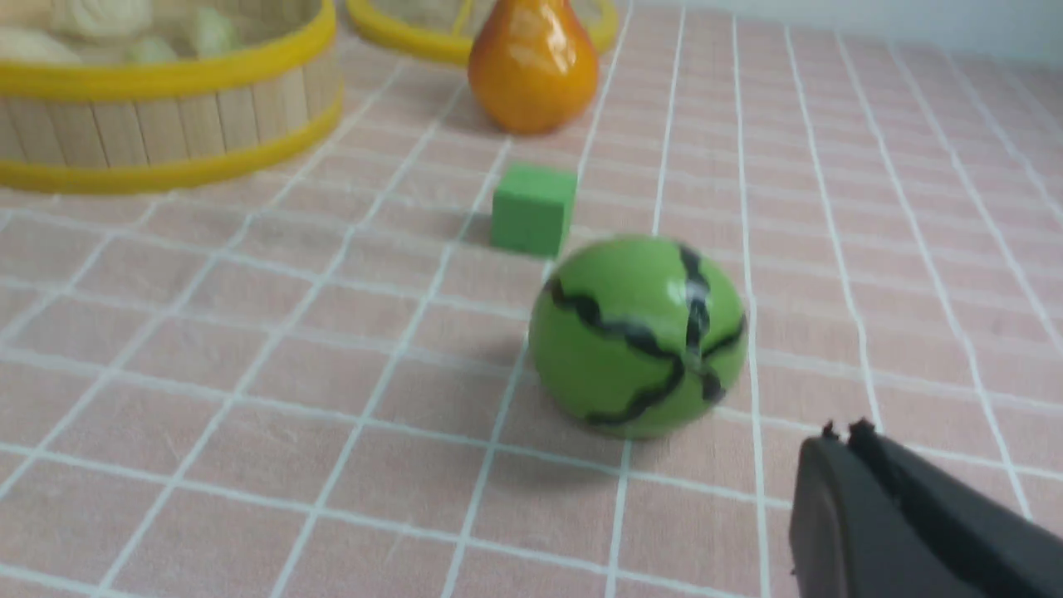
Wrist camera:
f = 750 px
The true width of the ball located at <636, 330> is 7 cm.
